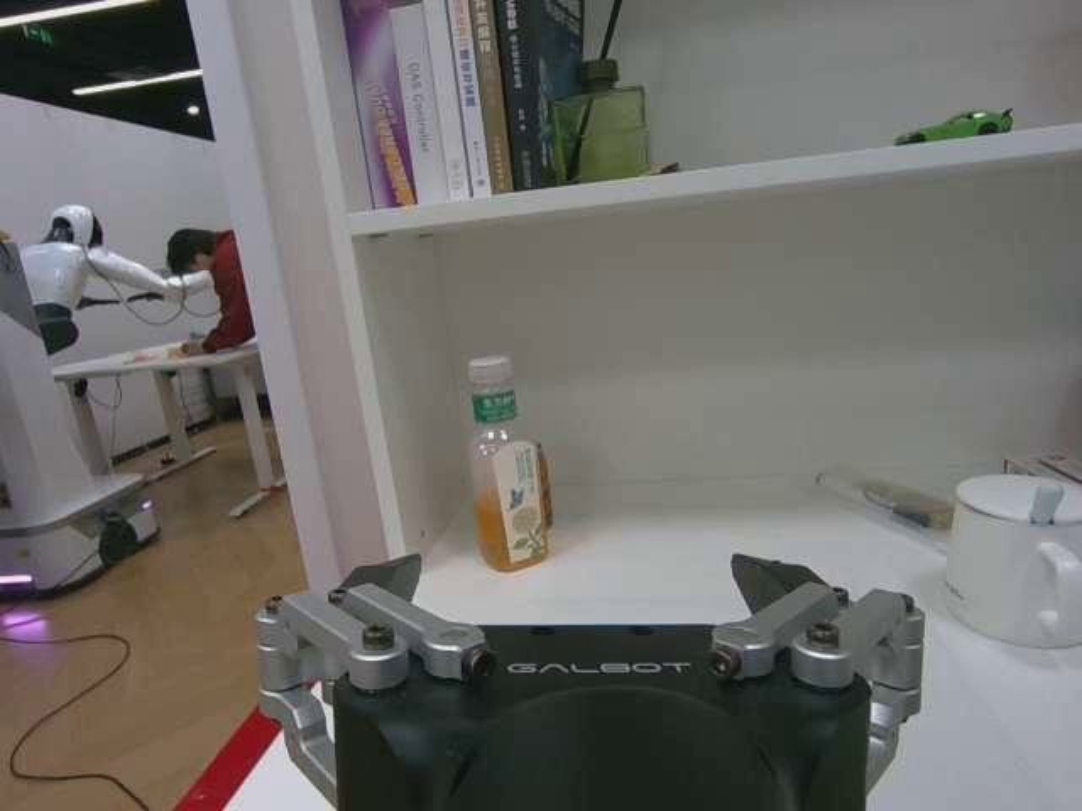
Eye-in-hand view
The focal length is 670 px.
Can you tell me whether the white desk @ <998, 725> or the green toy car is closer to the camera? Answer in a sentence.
Weighing the white desk @ <998, 725> against the green toy car for camera distance, the nearer is the white desk.
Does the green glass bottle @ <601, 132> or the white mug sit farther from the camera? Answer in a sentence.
From the camera's viewpoint, the farther of the green glass bottle @ <601, 132> and the white mug is the green glass bottle.
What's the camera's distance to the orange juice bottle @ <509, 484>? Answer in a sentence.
The photo places the orange juice bottle @ <509, 484> at a depth of 0.620 m.
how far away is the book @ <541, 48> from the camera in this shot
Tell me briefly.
The depth of the book @ <541, 48> is 0.598 m.
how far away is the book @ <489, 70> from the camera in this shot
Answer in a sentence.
The z-distance from the camera to the book @ <489, 70> is 0.565 m.
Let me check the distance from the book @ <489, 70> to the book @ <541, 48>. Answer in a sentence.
The distance separating the book @ <489, 70> and the book @ <541, 48> is roughly 0.067 m.
